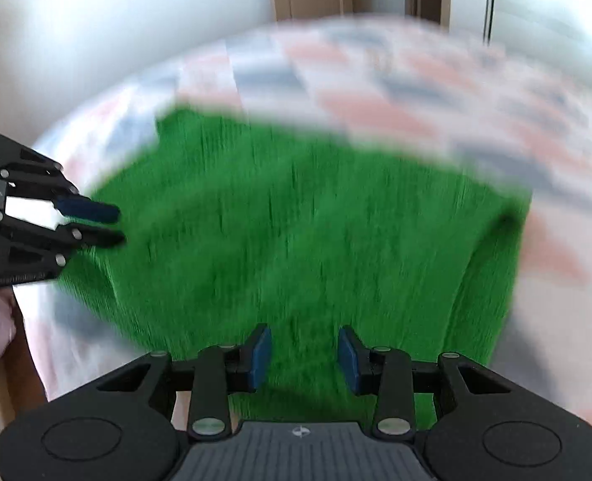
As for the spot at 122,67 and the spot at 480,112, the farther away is the spot at 122,67.
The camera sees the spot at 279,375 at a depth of 16 centimeters.
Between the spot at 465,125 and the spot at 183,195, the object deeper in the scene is the spot at 465,125.
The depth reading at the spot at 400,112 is 41 centimeters.
